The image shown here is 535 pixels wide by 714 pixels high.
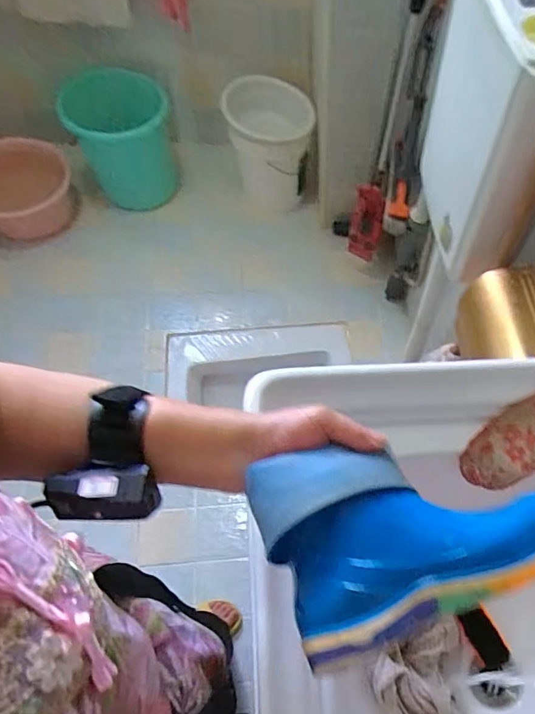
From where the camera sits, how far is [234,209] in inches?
75.25

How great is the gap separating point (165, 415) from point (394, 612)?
0.21 metres

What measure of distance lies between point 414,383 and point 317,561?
0.881ft

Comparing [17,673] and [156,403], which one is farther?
[156,403]

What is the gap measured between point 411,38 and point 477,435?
1.11 m

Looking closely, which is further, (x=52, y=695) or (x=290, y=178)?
(x=290, y=178)

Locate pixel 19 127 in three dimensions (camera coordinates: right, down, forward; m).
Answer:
(-0.777, -0.699, 1.911)

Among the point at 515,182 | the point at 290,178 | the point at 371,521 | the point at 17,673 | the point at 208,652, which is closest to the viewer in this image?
the point at 17,673

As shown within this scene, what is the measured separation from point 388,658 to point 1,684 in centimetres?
38.6

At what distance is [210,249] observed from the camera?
6.332ft

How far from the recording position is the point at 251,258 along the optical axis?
191.2 cm

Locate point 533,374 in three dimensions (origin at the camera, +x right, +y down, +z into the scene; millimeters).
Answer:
(296, 22, 491)

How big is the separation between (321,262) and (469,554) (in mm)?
1634

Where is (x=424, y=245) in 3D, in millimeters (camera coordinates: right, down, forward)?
(460, -295, 1389)

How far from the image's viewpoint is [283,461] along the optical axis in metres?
0.33

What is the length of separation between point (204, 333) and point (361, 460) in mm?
1304

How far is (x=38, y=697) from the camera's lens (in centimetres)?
17.9

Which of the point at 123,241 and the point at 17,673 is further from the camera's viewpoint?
the point at 123,241

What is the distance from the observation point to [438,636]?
450 mm

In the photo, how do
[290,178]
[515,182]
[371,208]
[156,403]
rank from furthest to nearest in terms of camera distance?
[290,178], [371,208], [515,182], [156,403]

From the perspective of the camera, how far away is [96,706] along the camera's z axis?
0.20m

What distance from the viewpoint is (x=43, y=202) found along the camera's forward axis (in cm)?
181.3

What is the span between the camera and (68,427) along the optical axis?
1.148ft
